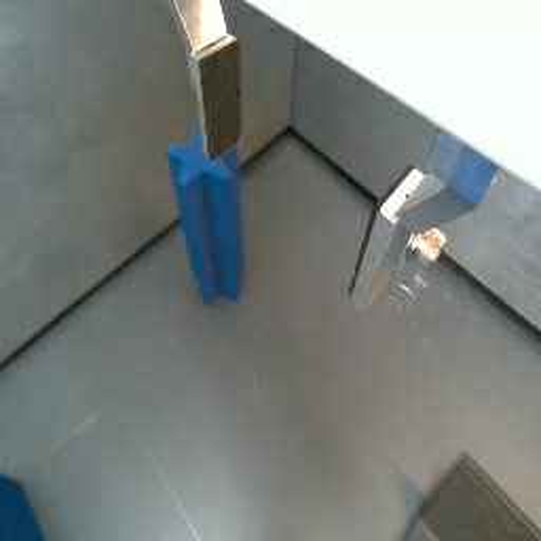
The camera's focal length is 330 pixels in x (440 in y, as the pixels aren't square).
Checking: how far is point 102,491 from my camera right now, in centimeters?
It's 20.7 cm away.
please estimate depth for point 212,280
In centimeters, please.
Close to 25.4 cm.
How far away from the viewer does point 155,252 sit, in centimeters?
The camera is 29.2 cm from point 155,252.
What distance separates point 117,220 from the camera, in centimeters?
Roughly 27.2 cm from the viewpoint.
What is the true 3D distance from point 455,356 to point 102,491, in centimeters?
Roughly 25.7 cm.
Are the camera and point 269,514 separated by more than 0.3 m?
Nope
